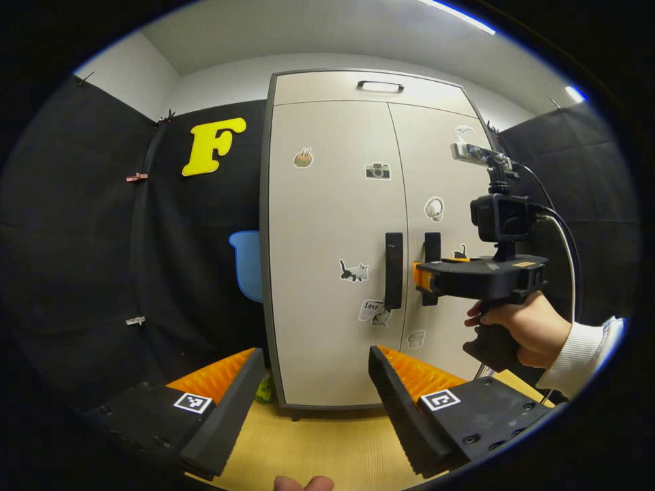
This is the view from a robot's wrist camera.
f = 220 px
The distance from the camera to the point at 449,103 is 39.0 centimetres.
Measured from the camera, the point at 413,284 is 39.4 centimetres away.
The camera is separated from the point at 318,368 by 41.4 centimetres.
